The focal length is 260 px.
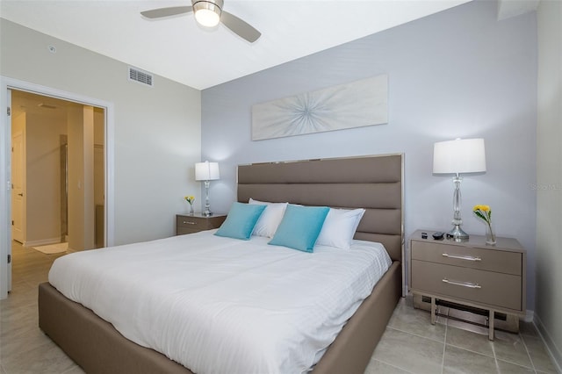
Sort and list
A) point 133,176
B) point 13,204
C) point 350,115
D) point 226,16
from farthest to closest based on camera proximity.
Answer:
point 13,204
point 133,176
point 350,115
point 226,16

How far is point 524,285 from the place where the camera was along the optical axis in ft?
5.66

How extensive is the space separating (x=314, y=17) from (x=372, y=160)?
4.99 ft

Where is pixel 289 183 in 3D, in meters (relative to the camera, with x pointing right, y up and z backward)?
(0.11, 0.05, -3.27)

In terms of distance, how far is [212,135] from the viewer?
14.1 ft

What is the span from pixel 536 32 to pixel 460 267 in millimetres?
1982

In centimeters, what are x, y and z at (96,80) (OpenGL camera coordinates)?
(-231, 134, -323)

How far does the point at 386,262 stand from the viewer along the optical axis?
234 cm

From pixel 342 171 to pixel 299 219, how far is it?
2.87 feet

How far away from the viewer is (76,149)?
14.5ft

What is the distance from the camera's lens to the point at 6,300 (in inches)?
99.9

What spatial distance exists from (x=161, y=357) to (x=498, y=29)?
3378 mm

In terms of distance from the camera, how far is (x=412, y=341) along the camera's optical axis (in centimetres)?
186

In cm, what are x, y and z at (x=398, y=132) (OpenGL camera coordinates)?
(121, 57, -266)

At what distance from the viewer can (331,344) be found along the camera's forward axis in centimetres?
121

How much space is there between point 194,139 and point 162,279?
3340 millimetres

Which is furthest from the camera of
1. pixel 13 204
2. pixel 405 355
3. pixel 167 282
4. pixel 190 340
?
pixel 13 204

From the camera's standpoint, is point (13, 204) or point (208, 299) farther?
point (13, 204)

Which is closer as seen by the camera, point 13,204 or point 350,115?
point 350,115

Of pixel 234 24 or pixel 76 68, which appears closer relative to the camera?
pixel 234 24

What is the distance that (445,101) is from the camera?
243 cm

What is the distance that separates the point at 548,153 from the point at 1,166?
188 inches

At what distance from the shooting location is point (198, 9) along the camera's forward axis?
74.6 inches
